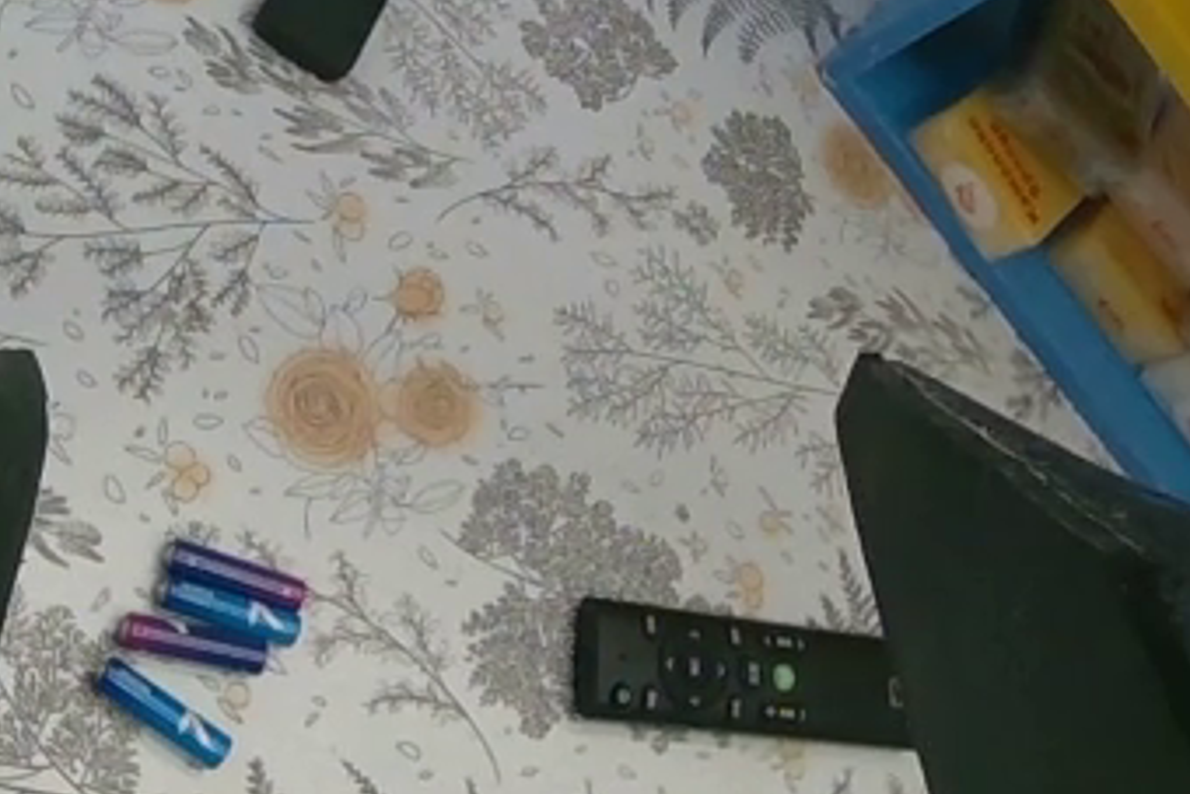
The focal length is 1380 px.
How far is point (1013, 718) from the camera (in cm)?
10.5
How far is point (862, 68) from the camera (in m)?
0.600
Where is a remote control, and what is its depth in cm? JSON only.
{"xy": [649, 662], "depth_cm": 45.8}
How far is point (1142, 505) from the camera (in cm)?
9.9
